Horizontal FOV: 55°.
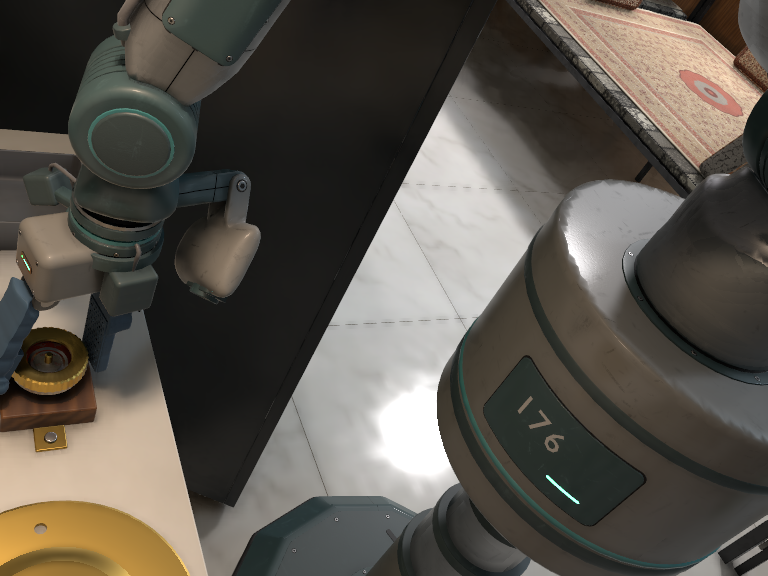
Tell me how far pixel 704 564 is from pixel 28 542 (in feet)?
5.762

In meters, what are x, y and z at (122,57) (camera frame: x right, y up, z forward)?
(-0.156, 0.138, 0.439)

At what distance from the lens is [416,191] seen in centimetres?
250.8

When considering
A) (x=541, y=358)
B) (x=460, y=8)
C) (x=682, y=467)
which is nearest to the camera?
(x=682, y=467)

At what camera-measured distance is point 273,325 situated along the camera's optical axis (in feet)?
3.581

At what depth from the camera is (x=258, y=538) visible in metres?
1.263

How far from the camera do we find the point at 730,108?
294.4 centimetres

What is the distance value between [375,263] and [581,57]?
1.202m

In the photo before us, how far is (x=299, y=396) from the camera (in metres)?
1.710

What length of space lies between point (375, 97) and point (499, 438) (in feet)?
1.321

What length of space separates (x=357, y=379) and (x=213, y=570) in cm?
60.1

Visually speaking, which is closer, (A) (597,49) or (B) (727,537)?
(B) (727,537)

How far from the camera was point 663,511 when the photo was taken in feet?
2.061

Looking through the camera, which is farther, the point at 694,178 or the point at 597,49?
the point at 597,49

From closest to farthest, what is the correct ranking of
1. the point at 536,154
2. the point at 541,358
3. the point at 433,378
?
the point at 541,358 < the point at 433,378 < the point at 536,154

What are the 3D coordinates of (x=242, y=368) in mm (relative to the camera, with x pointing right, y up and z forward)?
(-224, -128, 1164)

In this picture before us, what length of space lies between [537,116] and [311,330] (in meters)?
2.530

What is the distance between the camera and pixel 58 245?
49.6 cm

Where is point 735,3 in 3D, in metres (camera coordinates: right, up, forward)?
(1.735, 1.404, 3.628)

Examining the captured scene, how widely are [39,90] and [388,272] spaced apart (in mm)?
1329

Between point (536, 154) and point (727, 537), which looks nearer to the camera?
point (727, 537)

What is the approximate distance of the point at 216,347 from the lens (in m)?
1.145

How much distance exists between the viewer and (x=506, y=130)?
3.107 metres
